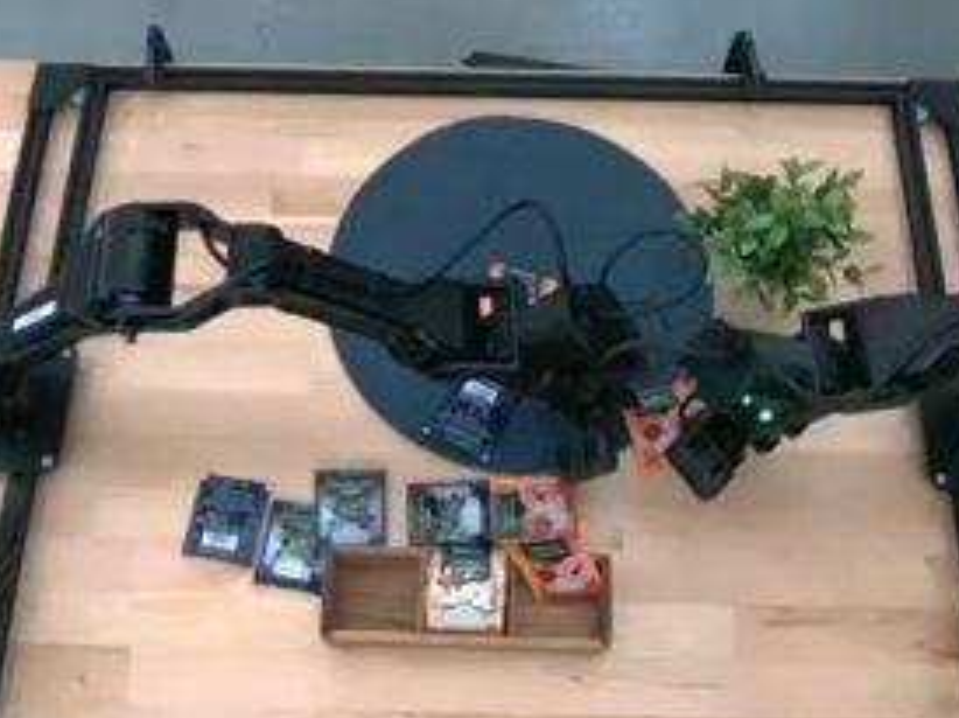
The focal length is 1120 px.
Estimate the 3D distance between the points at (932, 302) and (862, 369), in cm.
6.9
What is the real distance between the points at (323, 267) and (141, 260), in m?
0.126
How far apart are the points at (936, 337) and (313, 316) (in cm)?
44.5
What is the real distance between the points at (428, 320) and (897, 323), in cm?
34.6
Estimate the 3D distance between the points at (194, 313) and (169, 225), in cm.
6.8
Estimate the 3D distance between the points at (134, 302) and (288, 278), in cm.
10.3
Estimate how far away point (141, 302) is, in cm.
75.0
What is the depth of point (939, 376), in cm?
80.6
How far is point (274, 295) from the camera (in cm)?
76.1
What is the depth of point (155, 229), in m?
0.763
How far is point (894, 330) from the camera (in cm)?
80.9
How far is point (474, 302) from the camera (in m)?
0.899
